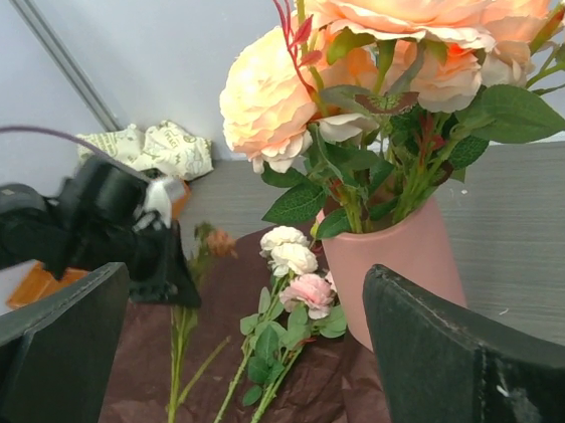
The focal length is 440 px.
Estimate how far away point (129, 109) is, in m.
1.003
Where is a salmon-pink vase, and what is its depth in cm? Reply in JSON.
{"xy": [408, 247], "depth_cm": 30.7}
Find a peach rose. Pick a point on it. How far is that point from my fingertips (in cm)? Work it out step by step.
Where the fingertips would meet: at (242, 273), depth ≈ 14.9 cm
Peach rose: at (396, 6), depth ≈ 14.3 cm
Ahead = object depth − fingertip depth = 14.3 − 14.9 = -0.6 cm
Right of the fingertips ≈ 5.1 cm
Down from the fingertips ≈ -8.9 cm
Total distance = √(ahead² + right² + down²) = √((-0.6)² + 5.1² + (-8.9)²) = 10.3 cm
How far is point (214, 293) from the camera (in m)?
0.707
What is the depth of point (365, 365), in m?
0.408
